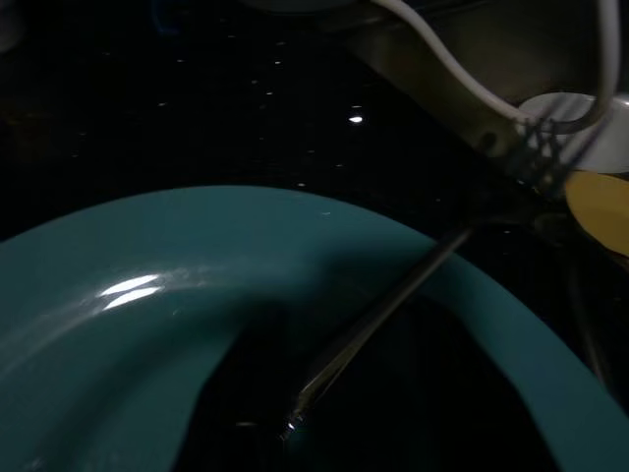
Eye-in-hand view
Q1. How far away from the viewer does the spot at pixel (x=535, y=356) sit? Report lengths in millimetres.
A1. 104 mm

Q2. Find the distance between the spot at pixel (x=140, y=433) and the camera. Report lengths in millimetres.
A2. 100 mm

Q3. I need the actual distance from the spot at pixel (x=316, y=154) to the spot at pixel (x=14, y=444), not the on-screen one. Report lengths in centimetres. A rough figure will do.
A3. 14 cm

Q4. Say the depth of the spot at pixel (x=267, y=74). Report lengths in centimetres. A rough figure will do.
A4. 22 cm

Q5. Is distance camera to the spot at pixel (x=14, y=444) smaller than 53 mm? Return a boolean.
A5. false

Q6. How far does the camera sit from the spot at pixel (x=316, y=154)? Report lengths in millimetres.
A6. 184 mm

